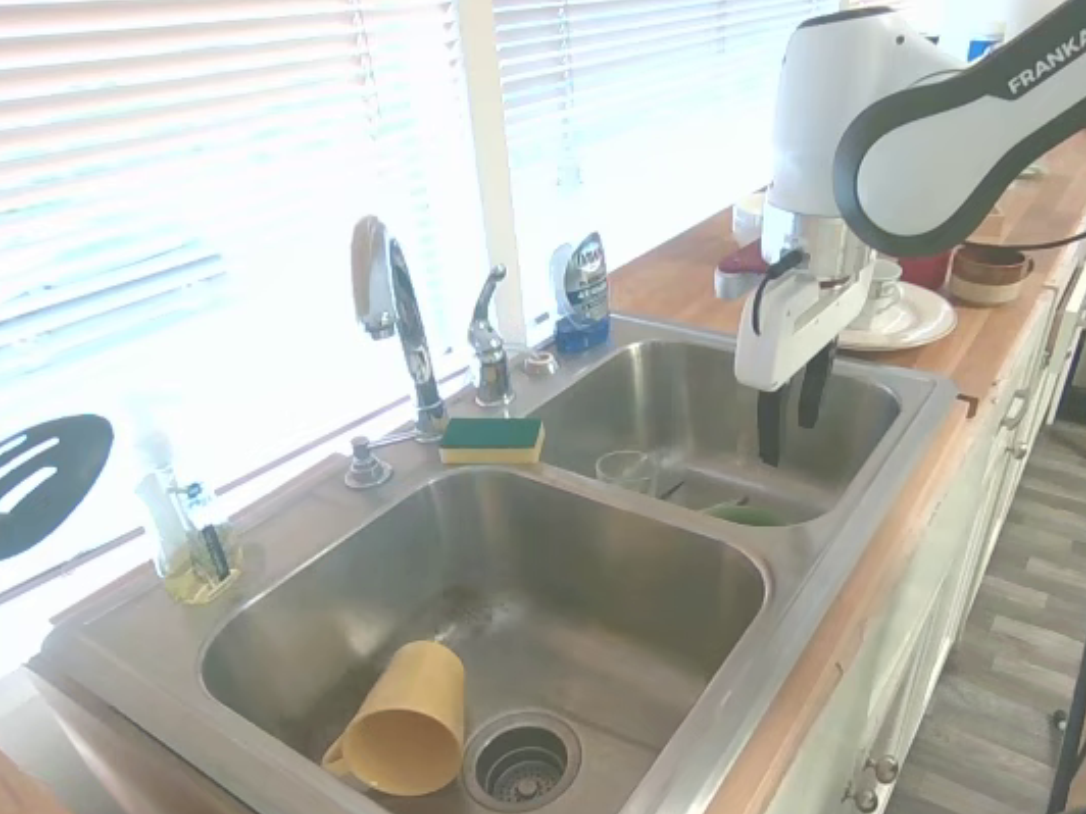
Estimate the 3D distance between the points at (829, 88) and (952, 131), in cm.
12.6
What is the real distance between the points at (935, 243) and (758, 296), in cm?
13.3
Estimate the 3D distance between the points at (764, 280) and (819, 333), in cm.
10.8
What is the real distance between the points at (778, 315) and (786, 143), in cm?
12.4
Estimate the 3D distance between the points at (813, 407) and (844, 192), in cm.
28.6
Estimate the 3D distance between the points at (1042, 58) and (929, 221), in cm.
9.8
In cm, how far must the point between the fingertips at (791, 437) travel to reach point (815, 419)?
4.0
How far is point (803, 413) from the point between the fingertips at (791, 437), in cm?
4.0
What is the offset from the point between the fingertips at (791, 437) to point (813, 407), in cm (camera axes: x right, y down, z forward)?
2.5, -3.0, 1.7
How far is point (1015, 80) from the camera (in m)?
0.45
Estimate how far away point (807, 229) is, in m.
0.61
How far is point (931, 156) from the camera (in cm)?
47.2
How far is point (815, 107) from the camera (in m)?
0.57
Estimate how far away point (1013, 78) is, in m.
0.45
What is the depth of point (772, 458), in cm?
72.7
